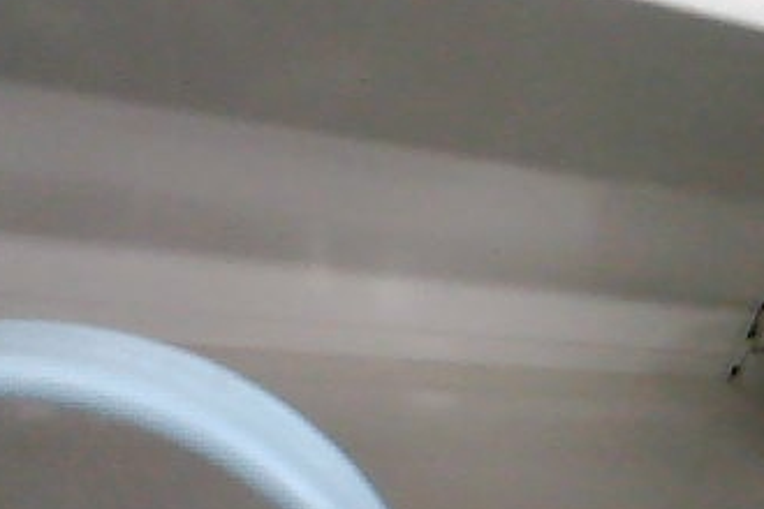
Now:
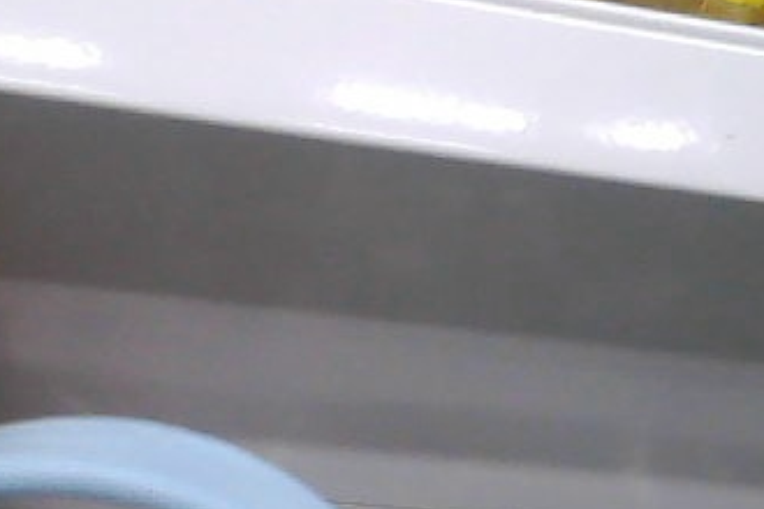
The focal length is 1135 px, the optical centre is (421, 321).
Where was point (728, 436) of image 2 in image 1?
[393, 227]
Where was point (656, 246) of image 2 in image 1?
[327, 24]
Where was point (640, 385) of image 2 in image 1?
[307, 173]
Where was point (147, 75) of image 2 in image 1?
out of view
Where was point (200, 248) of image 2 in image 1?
out of view
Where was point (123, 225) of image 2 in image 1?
out of view
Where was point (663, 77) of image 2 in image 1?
out of view
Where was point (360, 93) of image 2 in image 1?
out of view
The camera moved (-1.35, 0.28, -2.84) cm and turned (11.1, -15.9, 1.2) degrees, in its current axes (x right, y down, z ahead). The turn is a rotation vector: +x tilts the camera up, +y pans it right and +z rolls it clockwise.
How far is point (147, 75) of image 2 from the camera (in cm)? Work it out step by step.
Match in image 1: out of view, so can't triangulate
Depth ~ 20.5 cm
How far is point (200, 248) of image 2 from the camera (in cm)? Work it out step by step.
Match in image 1: out of view, so can't triangulate
Depth ~ 55.9 cm
